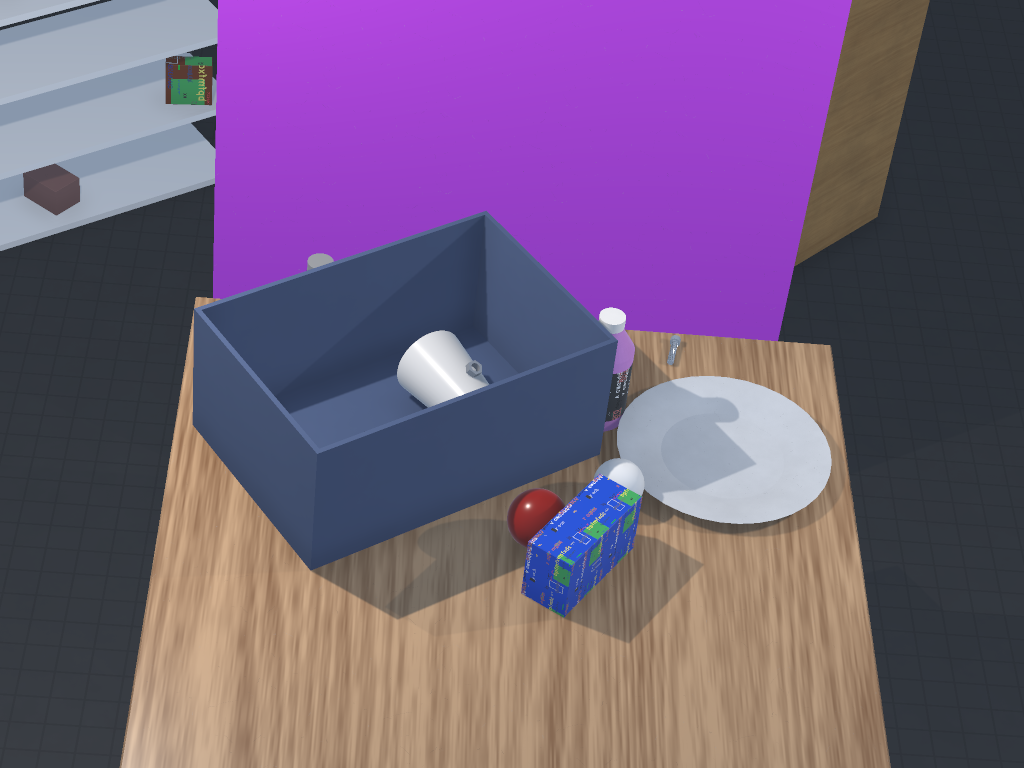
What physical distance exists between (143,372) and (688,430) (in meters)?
1.217

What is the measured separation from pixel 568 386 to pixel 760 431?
28.3 centimetres

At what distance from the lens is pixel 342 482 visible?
8.350 feet

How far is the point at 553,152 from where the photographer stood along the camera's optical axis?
3216 millimetres

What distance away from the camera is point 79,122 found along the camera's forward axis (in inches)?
156.51

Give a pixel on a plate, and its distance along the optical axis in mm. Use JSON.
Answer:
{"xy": [725, 449], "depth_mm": 2805}

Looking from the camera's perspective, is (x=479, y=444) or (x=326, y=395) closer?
(x=479, y=444)

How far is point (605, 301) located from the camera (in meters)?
3.381

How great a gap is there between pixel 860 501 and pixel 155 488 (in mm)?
1052

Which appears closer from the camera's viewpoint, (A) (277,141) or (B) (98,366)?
(A) (277,141)

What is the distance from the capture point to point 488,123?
318.6cm

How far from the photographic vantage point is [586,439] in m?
2.751

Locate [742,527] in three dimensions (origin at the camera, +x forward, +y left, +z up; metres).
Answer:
(2.717, -0.255, -0.159)

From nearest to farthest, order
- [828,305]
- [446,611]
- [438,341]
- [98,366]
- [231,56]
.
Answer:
[446,611] < [438,341] < [231,56] < [98,366] < [828,305]

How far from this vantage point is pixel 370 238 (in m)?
3.311

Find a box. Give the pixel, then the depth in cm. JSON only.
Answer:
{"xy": [581, 545], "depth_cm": 255.9}

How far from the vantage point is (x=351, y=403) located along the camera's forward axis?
2805 mm

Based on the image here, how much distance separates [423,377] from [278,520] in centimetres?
24.9

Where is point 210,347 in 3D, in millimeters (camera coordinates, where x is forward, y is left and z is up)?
(2642, 324, 39)
